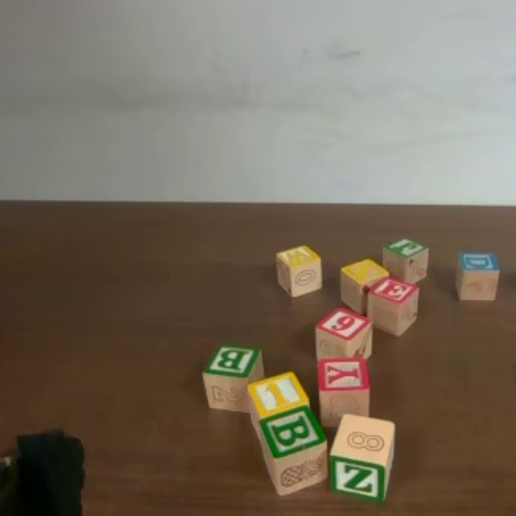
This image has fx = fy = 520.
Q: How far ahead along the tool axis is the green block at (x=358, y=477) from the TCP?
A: 5 in.
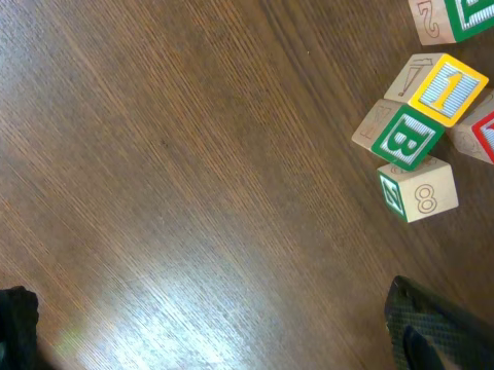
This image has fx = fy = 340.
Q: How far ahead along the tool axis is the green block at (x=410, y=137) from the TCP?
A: 4 in.
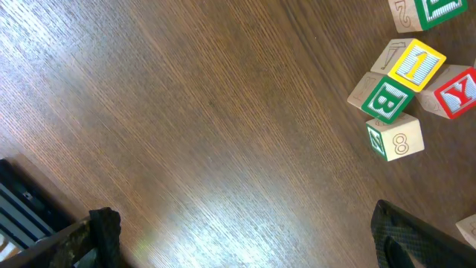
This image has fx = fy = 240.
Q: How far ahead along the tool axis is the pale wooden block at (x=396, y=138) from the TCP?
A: 4 in.
